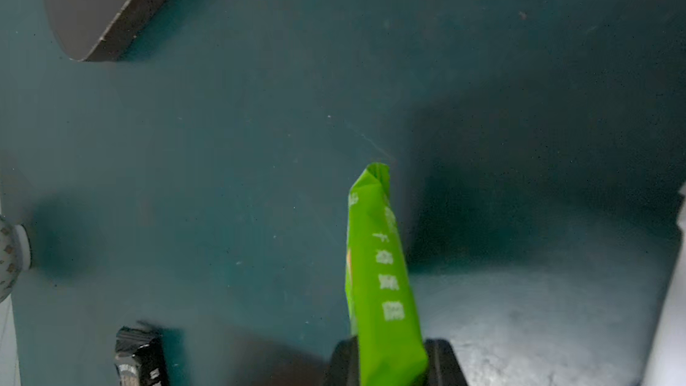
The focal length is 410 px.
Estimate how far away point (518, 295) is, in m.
0.133
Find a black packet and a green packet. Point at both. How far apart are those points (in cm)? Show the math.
Black packet: pixel (140, 361), depth ~ 27.3 cm
Green packet: pixel (393, 359), depth ~ 8.0 cm
Gap in the image plane ~ 18.7 cm
Depth gap = 27.3 - 8.0 = 19.3 cm
Straight-line distance = sqrt(gap in the image plane**2 + depth gap**2) = sqrt(18.7**2 + 19.3**2) = 26.9 cm
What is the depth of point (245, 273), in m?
0.221
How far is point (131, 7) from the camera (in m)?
0.233
